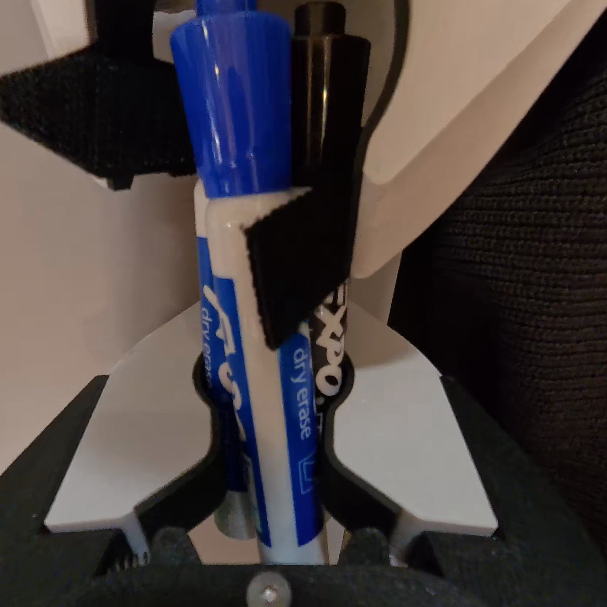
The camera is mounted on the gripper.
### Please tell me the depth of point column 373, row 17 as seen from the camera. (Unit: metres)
0.157m

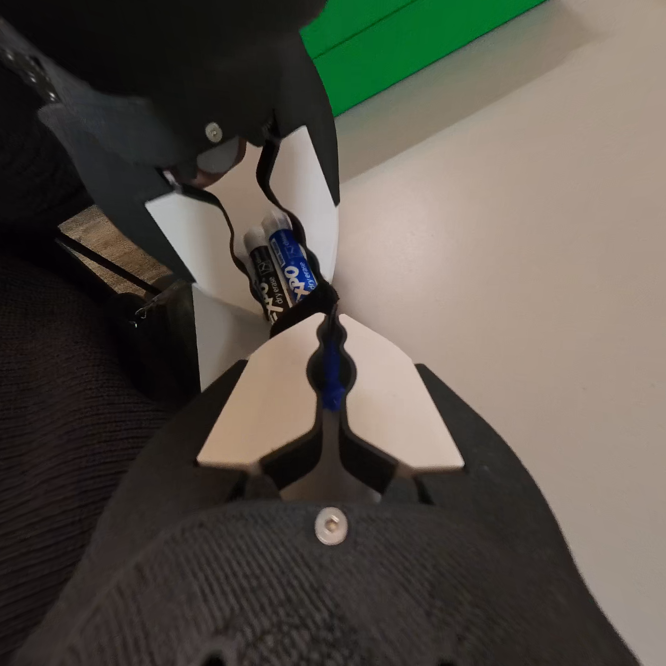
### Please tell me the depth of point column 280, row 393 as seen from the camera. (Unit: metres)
0.083m

